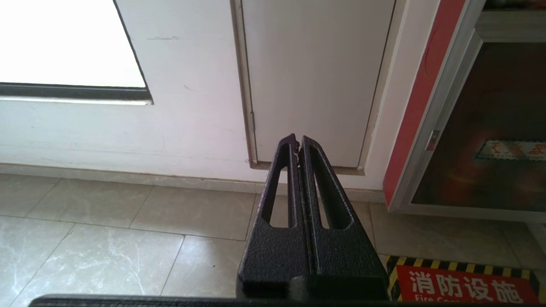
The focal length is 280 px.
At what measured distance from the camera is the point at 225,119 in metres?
1.25

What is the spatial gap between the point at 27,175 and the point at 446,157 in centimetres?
228.8

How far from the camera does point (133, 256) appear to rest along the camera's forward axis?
1.29 meters

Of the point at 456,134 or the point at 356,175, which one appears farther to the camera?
the point at 356,175

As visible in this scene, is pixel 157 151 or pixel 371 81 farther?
pixel 157 151

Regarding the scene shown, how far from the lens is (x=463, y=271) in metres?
1.18

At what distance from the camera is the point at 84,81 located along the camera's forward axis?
1302 mm

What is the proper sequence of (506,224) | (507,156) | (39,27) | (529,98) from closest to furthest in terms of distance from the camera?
1. (529,98)
2. (507,156)
3. (39,27)
4. (506,224)

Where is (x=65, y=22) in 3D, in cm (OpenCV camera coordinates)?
(-85.4, -54.2, 112.5)

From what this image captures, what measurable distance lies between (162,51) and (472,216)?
1.43 metres

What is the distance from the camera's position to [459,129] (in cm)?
91.8

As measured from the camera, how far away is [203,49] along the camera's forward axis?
3.428 feet

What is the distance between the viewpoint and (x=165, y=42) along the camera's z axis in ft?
3.43

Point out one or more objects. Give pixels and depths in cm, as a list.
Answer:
- tiled floor (107, 239): 136.2 cm
- plain white door (315, 76): 109.1 cm

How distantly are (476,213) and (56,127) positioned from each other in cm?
203.5

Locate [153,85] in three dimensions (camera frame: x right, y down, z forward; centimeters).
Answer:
(-51.5, -29.8, 117.8)

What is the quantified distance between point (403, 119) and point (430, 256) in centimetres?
63.6

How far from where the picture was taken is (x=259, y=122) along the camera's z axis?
4.172ft
